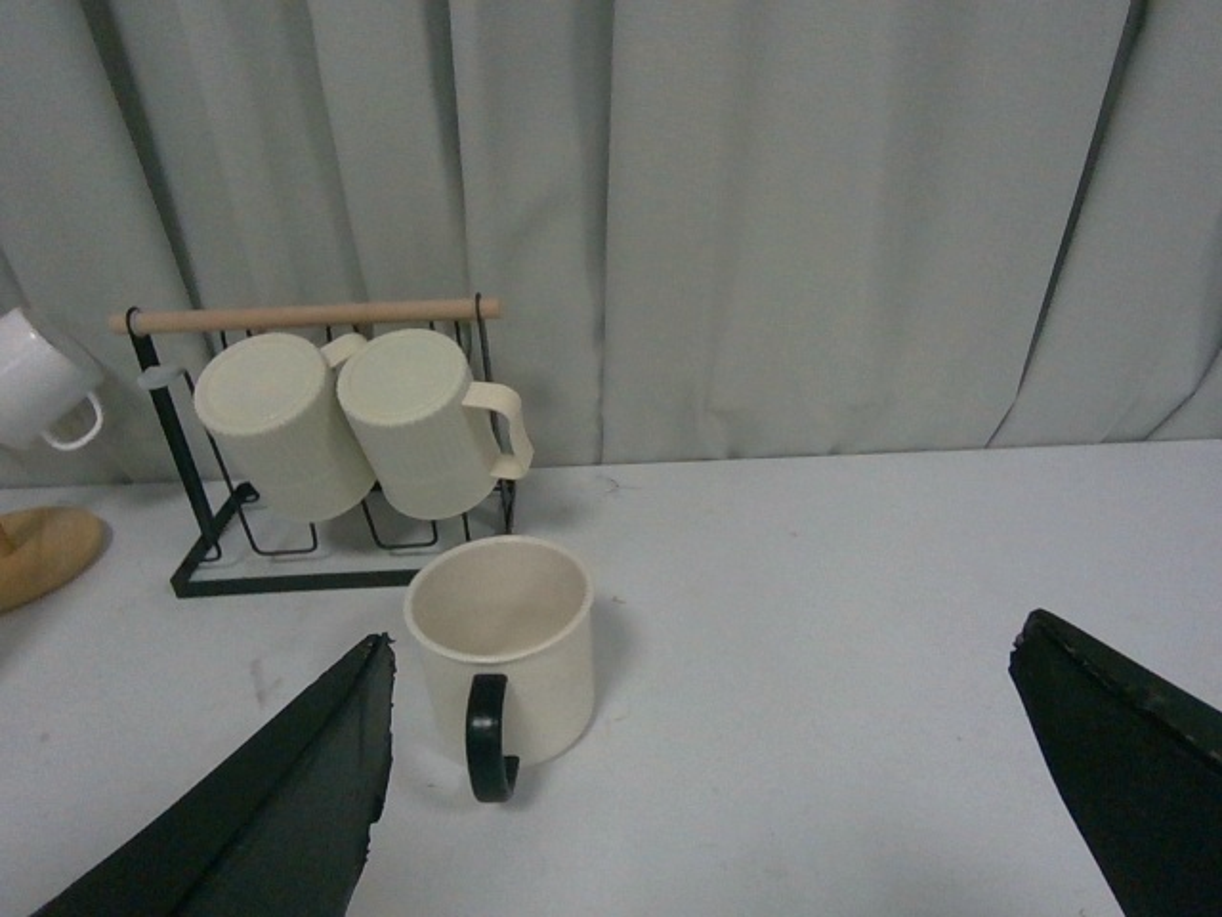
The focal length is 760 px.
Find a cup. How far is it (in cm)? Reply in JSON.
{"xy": [499, 610], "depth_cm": 44.3}
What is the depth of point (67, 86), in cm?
45.3
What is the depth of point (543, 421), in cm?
61.4
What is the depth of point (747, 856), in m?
0.347
